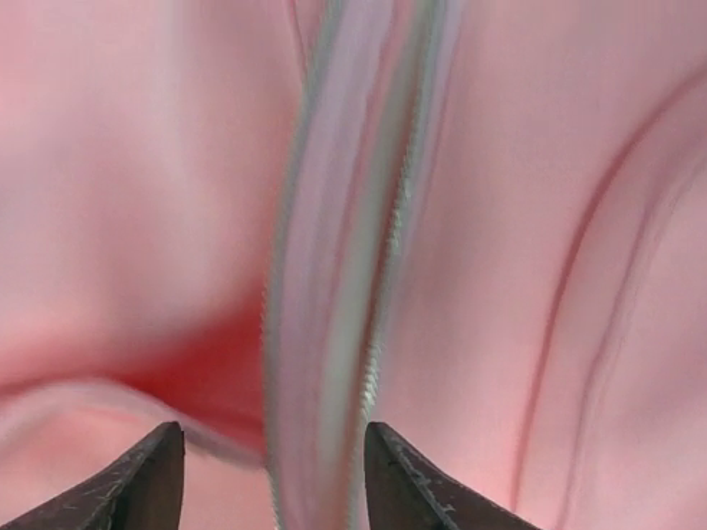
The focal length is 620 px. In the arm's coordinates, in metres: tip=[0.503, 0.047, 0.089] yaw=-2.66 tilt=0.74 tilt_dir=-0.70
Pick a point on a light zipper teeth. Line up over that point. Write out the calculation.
Light zipper teeth: at (305, 118)
Spot straight below the gripper: (294, 416)
Error right in the picture ≈ 0.001 m
Error up in the picture ≈ 0.075 m
Picture right, in the arm's axes = (cos(yaw), sin(yaw)) = (cos(-2.66), sin(-2.66)) = (-0.886, -0.463)
Picture up, in the arm's axes = (-sin(yaw), cos(yaw)) = (0.463, -0.886)
Move = error right × picture right + error up × picture up = 0.001 × (-0.886, -0.463) + 0.075 × (0.463, -0.886) = (0.034, -0.067) m
Goal = tip + move = (0.503, 0.047) + (0.034, -0.067) = (0.537, -0.020) m
Distance to move = √(0.034² + (-0.067)²) = 0.075 m
Lined up before the move (within 0.02 m)? 0.075 ≥ 0.02, so no
